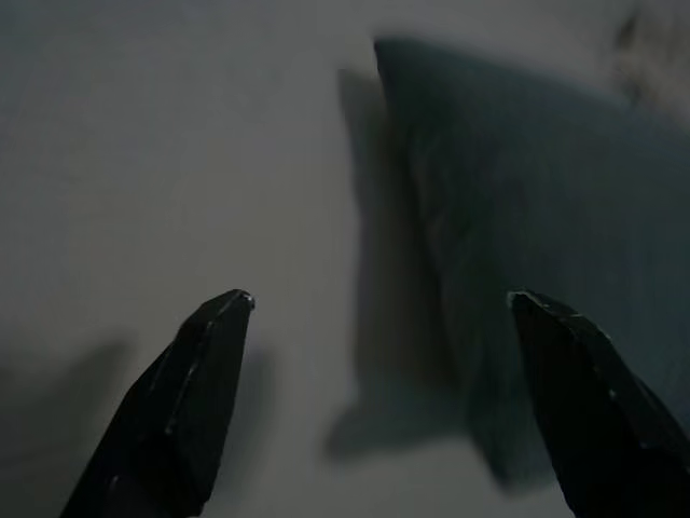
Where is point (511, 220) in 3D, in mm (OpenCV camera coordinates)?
(69, -17, 185)

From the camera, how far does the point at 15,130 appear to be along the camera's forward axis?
0.766 ft

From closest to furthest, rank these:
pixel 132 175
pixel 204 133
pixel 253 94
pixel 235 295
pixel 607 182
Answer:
1. pixel 235 295
2. pixel 607 182
3. pixel 132 175
4. pixel 204 133
5. pixel 253 94

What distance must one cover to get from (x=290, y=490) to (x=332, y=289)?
0.098 metres

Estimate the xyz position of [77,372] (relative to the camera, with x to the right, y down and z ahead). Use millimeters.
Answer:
(-108, 45, 176)

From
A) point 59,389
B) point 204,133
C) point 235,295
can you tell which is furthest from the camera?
point 204,133

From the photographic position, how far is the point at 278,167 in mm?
279

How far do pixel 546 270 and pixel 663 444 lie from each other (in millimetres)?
109

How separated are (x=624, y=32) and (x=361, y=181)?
2.981ft

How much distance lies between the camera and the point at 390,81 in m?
0.285

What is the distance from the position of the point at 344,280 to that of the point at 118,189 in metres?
0.128

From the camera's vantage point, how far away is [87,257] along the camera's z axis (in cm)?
20.4

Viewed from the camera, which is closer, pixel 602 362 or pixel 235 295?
pixel 602 362

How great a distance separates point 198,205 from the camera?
0.240m

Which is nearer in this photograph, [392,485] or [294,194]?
[392,485]

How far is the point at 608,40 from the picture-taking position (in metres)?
0.868

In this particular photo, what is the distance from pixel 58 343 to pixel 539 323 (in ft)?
0.596

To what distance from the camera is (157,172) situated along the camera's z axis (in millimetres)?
245

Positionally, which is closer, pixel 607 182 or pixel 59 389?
pixel 59 389

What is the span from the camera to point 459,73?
0.835 feet

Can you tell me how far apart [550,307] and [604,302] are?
0.082 m

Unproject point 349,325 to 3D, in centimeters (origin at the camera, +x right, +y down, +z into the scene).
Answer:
(0.1, 3.4, 22.7)

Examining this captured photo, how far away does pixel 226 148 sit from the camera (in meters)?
0.273
